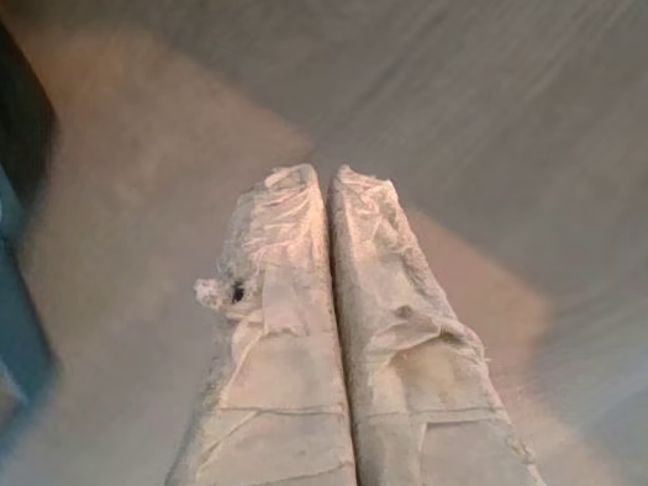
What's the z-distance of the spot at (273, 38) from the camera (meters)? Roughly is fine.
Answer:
Roughly 0.59 m.
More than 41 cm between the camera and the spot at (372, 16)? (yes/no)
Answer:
yes
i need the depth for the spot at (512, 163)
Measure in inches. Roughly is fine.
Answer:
Somewhere near 26 in.
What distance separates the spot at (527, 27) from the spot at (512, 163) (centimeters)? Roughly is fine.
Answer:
Estimated: 12 cm.
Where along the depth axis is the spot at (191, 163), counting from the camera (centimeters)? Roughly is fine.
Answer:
I'd say 64 cm.
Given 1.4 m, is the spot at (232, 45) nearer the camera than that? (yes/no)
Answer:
yes
